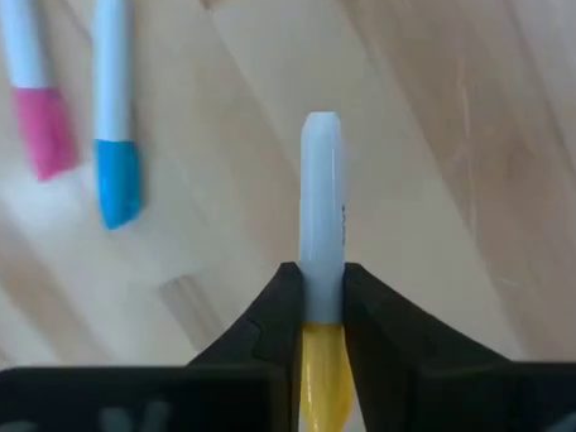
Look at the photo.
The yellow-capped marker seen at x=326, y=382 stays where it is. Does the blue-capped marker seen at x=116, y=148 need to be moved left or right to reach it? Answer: Right
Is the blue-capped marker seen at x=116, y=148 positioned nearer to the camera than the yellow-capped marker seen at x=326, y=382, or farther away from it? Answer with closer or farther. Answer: Farther
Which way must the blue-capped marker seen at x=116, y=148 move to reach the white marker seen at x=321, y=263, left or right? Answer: Right
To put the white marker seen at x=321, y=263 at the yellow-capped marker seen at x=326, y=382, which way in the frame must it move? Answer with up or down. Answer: Down
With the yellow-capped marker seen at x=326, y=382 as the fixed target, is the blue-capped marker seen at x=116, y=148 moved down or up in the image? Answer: Down
